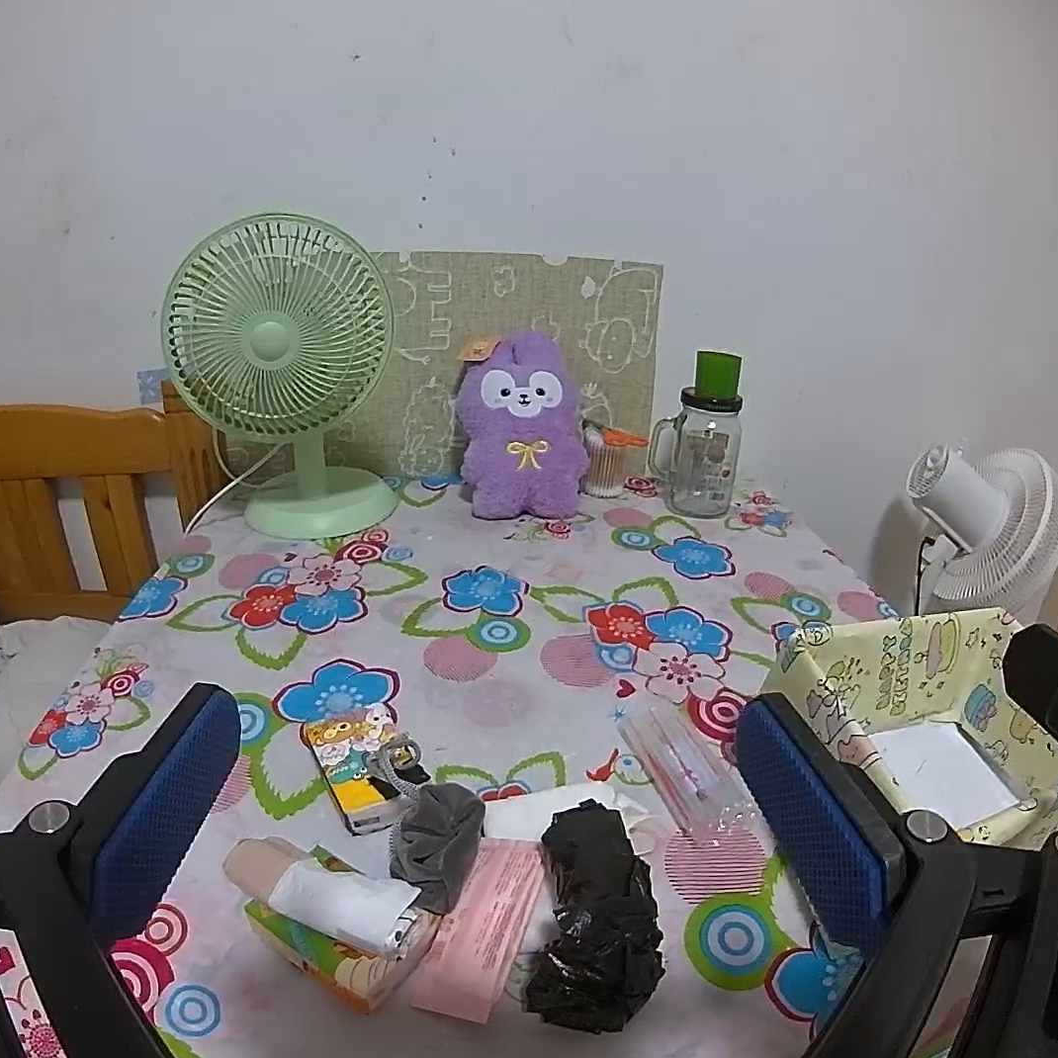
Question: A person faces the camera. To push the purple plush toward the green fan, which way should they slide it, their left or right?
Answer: Right.

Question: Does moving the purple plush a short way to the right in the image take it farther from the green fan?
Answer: Yes.

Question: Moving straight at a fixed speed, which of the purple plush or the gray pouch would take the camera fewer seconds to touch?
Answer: The gray pouch.

